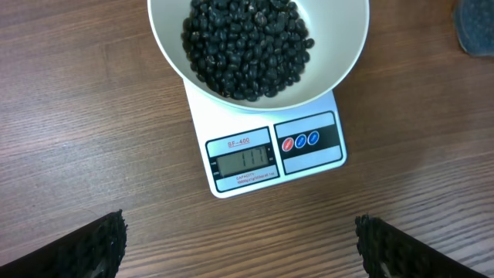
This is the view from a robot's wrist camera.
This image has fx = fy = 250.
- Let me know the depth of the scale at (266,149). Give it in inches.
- 10.3 in
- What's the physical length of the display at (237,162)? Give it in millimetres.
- 51 mm
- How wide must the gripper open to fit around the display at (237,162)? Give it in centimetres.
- 2.1 cm
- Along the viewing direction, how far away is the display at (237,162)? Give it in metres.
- 0.260 m
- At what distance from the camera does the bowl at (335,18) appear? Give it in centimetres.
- 22.7 cm
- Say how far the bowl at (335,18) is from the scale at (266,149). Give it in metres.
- 0.140 m
